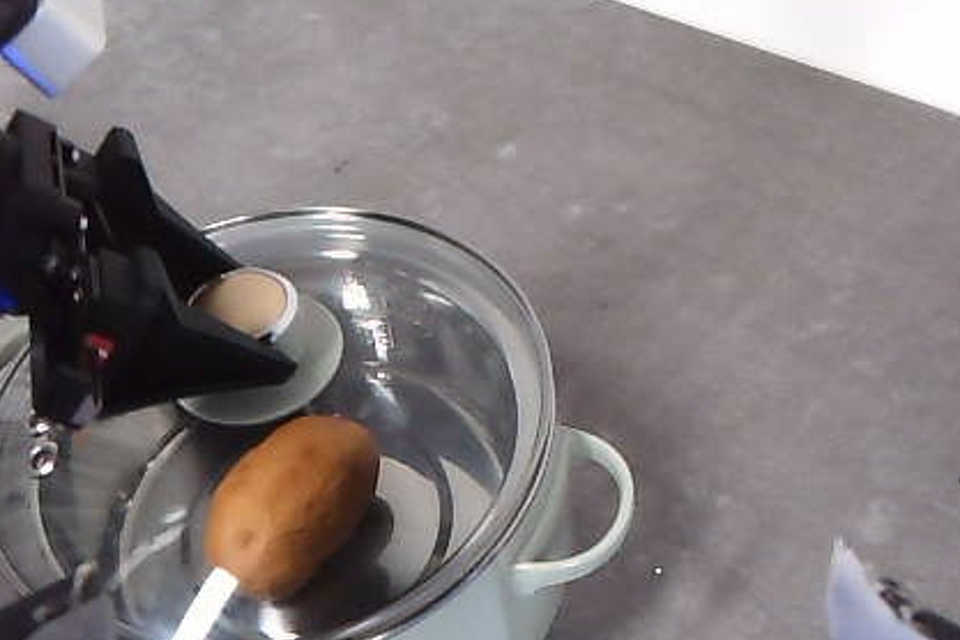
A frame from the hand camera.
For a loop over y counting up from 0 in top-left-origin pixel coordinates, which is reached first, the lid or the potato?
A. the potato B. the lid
B.
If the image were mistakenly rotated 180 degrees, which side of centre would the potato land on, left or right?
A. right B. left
A.
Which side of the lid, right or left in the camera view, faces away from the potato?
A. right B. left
A.
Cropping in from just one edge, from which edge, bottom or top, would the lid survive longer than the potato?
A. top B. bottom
B.
